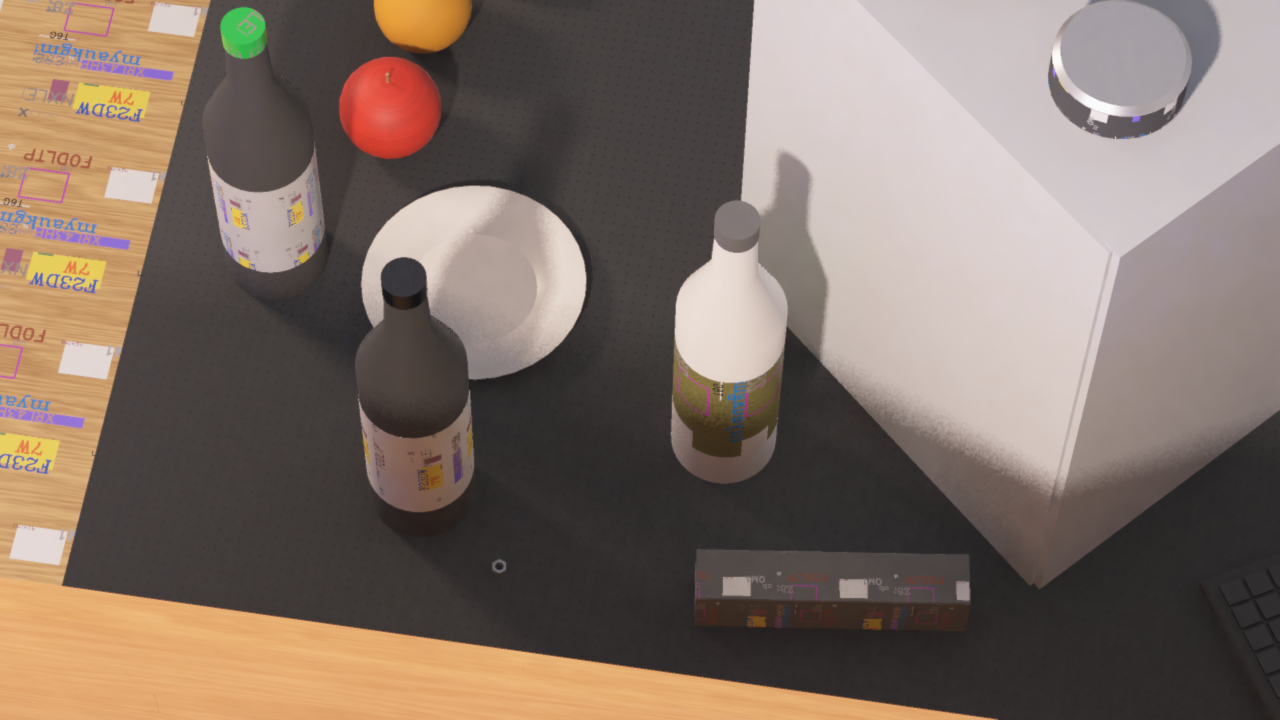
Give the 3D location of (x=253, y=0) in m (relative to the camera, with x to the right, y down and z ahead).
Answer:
(-0.300, -0.279, 2.841)

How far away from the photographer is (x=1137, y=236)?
7.245ft

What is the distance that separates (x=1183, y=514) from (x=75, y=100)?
1.395 meters

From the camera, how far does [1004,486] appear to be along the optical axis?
2.538m

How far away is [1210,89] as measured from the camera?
2261 millimetres

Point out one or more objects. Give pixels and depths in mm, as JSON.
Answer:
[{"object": "can", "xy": [1119, 69], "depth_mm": 2226}, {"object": "bottle", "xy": [263, 168], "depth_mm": 2553}]

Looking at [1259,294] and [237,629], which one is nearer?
[237,629]

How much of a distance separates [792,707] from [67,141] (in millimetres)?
1735

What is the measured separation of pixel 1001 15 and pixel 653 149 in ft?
1.770

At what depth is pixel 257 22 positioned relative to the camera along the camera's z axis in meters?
2.468

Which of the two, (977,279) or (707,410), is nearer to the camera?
(977,279)

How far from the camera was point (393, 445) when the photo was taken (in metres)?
2.499

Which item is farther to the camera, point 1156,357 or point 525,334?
point 525,334

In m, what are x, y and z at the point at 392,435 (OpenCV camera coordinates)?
(-0.168, 0.051, 2.487)

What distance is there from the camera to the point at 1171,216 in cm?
221.6

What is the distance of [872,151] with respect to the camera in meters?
2.401

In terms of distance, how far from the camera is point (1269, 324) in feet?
8.211

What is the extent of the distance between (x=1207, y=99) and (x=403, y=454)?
2.006ft
